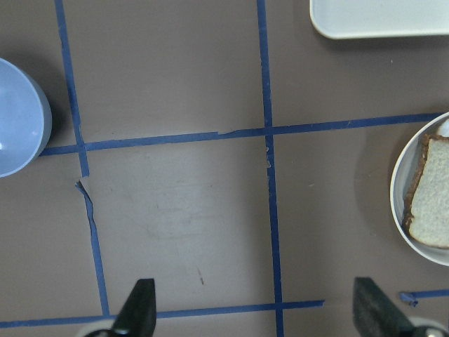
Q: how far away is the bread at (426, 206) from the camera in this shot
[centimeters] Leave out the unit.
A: 39.7
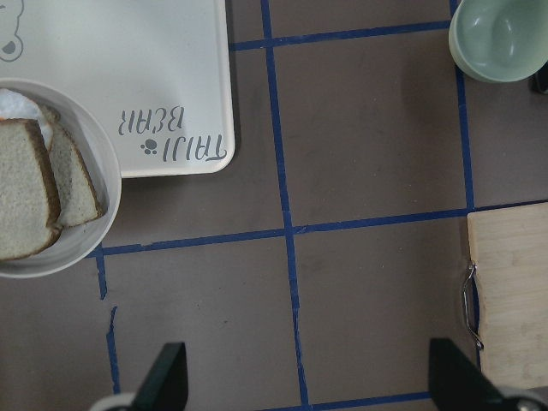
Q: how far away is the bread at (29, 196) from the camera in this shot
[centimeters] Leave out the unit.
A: 35.8
